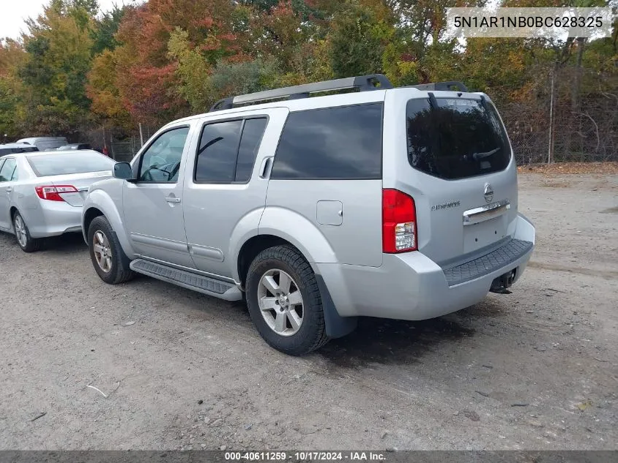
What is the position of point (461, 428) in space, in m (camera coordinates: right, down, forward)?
(0.90, 1.17, 3.07)

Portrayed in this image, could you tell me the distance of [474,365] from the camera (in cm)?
383

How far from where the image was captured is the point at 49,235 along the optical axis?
7.71 m

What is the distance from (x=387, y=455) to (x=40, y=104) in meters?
36.4

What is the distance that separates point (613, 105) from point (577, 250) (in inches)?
394

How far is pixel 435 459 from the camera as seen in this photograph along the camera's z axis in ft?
9.23

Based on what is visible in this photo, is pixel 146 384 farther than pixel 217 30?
No

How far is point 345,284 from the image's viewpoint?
358cm

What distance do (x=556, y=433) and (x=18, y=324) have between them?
4.82m

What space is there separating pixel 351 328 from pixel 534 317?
6.14ft

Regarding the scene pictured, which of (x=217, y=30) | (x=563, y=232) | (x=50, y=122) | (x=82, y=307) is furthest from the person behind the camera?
(x=50, y=122)

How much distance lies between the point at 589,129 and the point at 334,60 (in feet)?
26.3

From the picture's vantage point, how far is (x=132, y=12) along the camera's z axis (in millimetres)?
28165

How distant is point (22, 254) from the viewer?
8.36 m

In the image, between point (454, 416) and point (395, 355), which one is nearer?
point (454, 416)

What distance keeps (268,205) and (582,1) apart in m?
17.6

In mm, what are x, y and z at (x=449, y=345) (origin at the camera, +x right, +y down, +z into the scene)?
(1133, 923, 4181)

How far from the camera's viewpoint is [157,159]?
539cm

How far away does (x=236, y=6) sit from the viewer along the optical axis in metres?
26.1

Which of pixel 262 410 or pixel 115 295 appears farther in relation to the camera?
pixel 115 295

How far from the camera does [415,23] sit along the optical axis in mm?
22457

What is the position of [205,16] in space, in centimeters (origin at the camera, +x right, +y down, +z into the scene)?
(-467, -970, 2331)

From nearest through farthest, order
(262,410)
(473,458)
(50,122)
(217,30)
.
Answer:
(473,458) < (262,410) < (217,30) < (50,122)
